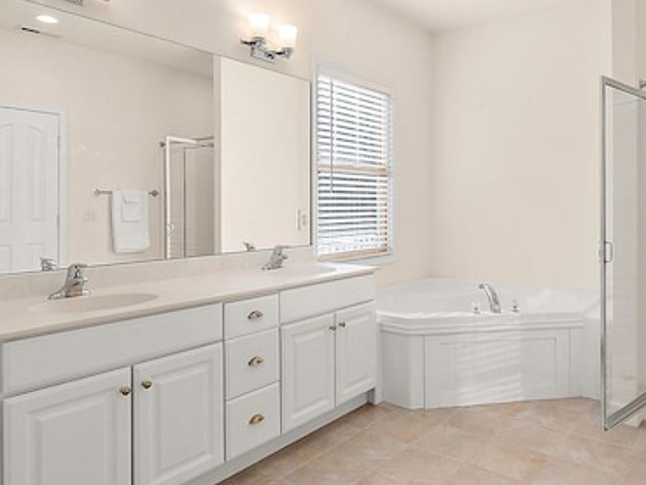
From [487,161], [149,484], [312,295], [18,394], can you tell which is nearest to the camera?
[18,394]

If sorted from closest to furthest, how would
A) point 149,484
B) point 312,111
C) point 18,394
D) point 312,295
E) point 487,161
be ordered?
1. point 18,394
2. point 149,484
3. point 312,295
4. point 312,111
5. point 487,161

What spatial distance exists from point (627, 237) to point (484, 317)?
0.95 m

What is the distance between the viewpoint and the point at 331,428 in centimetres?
299

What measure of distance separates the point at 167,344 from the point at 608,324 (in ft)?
6.90

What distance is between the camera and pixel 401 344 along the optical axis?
321cm

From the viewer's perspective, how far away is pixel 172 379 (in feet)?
7.00

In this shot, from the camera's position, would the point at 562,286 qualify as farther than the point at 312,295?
Yes

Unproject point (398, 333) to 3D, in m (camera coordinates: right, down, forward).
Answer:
(0.47, 0.55, 3.22)

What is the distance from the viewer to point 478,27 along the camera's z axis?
166 inches

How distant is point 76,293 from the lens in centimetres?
225

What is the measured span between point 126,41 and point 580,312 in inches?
116

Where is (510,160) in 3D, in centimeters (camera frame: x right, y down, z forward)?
(154, -67, 413)

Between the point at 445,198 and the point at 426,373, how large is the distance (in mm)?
1867

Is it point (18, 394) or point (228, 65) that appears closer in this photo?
point (18, 394)

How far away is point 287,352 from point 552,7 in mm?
3243

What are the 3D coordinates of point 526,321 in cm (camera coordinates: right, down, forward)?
(126, 49, 317)

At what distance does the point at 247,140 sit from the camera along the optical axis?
10.0 feet

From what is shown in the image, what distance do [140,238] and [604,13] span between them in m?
3.45

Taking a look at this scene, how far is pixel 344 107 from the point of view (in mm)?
3729

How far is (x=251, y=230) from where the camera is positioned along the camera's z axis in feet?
10.2

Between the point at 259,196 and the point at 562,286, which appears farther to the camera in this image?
the point at 562,286

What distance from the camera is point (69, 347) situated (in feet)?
6.09
